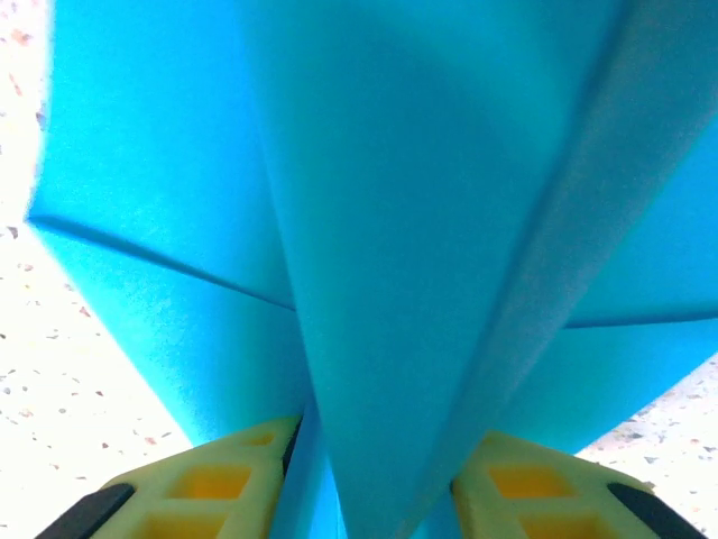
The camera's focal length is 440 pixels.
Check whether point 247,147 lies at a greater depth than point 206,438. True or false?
false

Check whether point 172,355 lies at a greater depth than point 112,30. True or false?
true

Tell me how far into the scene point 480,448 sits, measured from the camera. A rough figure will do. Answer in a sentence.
I'd estimate 74 mm.

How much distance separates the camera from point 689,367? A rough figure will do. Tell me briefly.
Looks like 80 mm.

